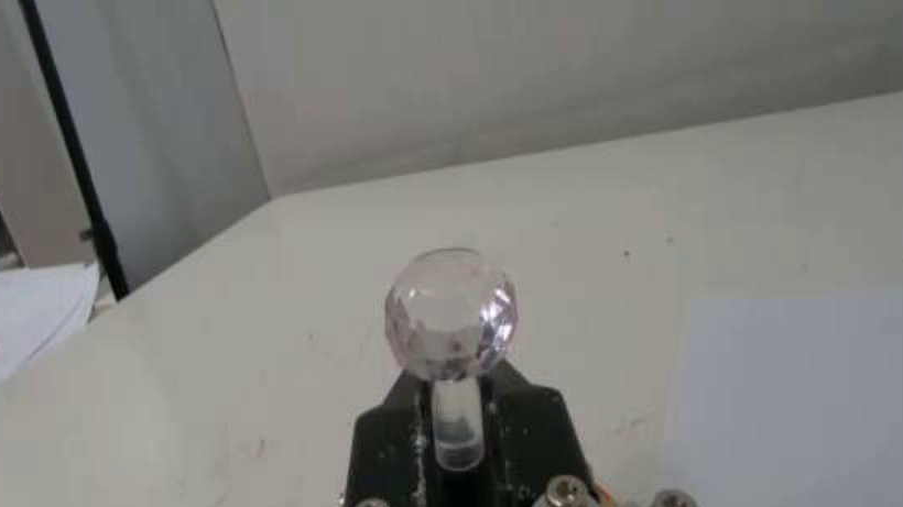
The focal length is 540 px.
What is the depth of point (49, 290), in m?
0.722
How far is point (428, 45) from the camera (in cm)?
52.6
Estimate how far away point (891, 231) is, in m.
0.246
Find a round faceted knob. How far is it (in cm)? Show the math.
Position in the image: (449, 304)
Opposite edges: (385, 315), (517, 315)
Size in the image = 517 − 385 = 132 px
Actual size ≈ 2.7 cm
Depth = focal length × actual size / size in the image = 540 × 2.7 / 132 = 11.0 cm
